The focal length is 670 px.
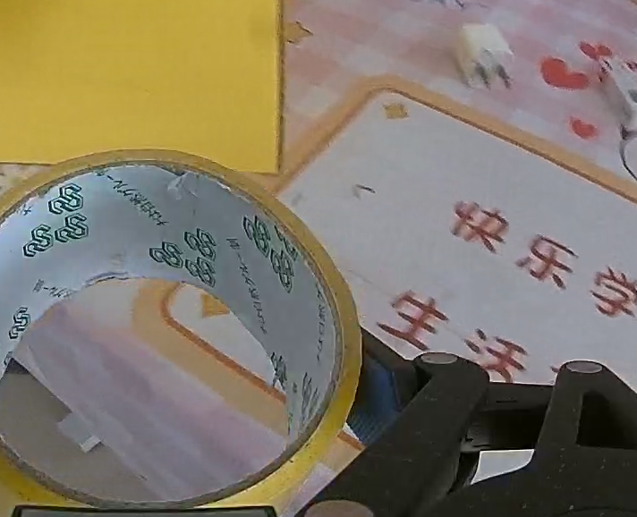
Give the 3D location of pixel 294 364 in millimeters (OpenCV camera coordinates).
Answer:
(-4, 21, 131)

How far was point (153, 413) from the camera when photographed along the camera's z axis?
0.261 m

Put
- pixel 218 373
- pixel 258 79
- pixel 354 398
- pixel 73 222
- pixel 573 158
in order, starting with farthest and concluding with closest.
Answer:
1. pixel 573 158
2. pixel 258 79
3. pixel 218 373
4. pixel 73 222
5. pixel 354 398

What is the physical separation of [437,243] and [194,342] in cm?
11.9

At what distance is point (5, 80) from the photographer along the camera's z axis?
0.276 m

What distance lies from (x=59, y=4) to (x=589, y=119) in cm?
29.8

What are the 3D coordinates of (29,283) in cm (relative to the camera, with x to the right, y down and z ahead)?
(-5.9, 0.6, 12.8)

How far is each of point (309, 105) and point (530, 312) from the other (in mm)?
166

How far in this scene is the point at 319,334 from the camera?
12.1cm

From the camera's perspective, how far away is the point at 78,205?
0.130 meters

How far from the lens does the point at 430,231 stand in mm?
310

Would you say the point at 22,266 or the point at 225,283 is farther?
the point at 225,283

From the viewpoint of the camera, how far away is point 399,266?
0.972 feet

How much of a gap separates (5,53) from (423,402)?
0.257 meters

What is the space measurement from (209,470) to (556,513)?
0.677 ft

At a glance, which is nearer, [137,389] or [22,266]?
[22,266]

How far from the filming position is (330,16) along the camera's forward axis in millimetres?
423

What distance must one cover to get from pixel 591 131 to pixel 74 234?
1.052 feet

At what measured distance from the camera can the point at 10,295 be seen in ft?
0.404

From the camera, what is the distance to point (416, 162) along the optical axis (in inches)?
13.34

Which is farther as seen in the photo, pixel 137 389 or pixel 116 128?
pixel 116 128

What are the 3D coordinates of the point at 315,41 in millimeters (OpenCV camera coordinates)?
(1, -134, 404)

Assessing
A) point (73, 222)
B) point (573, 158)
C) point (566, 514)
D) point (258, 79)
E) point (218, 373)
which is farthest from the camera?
point (573, 158)
